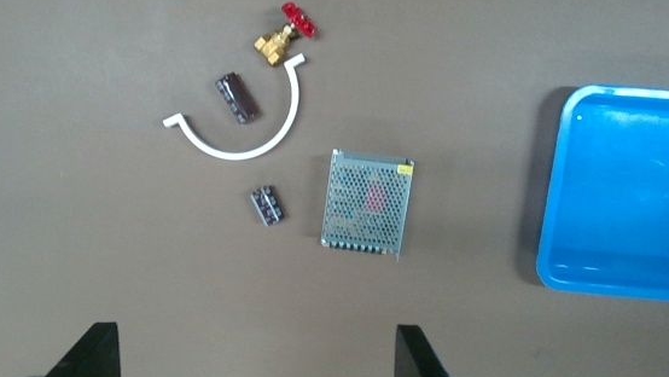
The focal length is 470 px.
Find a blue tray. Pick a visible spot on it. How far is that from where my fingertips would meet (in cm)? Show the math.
Where the fingertips would meet: at (257, 350), depth ≈ 16.4 cm
Blue tray: at (605, 222), depth ≈ 61.3 cm
Forward = object depth - fingertip depth = 61.3 - 16.4 = 44.9 cm
Right of the fingertips ≈ 43.2 cm
Down from the fingertips ≈ 0.4 cm
Distance = sqrt(forward^2 + right^2 + down^2) = sqrt(44.9^2 + 43.2^2 + 0.4^2) = 62.3 cm
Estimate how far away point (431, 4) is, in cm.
58.5
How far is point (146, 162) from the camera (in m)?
0.632
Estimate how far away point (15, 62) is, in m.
0.619
